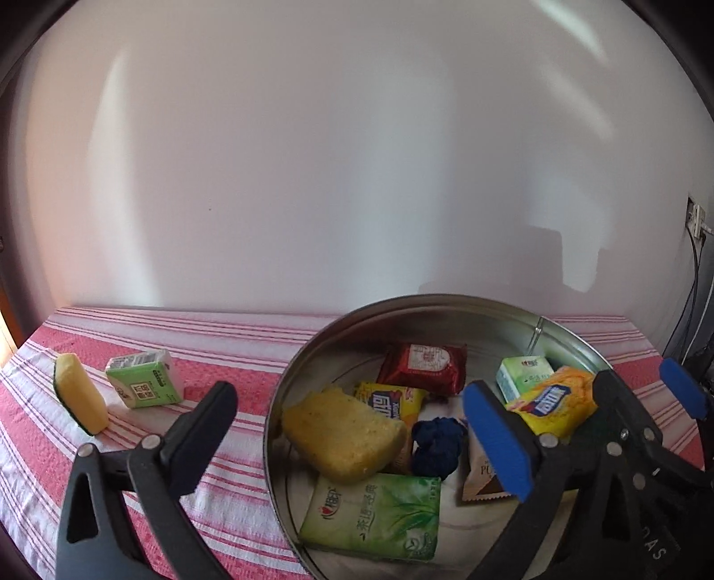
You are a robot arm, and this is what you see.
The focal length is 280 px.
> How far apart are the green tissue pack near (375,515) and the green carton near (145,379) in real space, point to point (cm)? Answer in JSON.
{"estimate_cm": 18.9}
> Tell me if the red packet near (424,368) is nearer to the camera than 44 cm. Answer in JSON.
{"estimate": true}
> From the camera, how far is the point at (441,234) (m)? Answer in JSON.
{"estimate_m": 0.263}
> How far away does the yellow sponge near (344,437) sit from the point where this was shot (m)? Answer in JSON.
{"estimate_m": 0.125}
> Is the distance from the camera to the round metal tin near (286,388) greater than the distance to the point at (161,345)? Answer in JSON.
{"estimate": false}
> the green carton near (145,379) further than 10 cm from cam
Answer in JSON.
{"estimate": true}
